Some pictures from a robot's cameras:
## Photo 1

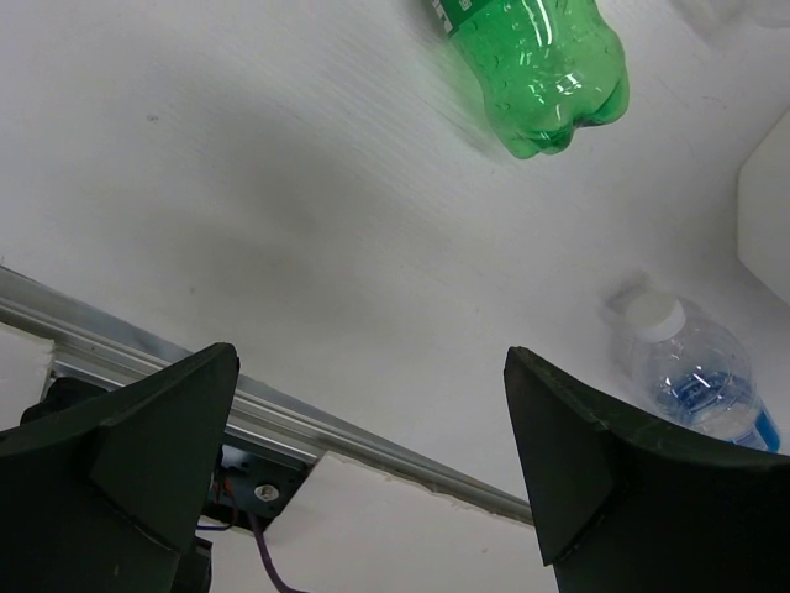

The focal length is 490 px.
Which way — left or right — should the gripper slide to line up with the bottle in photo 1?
Right.
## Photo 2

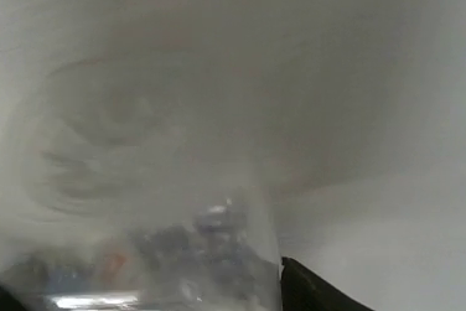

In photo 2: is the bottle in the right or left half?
Left.
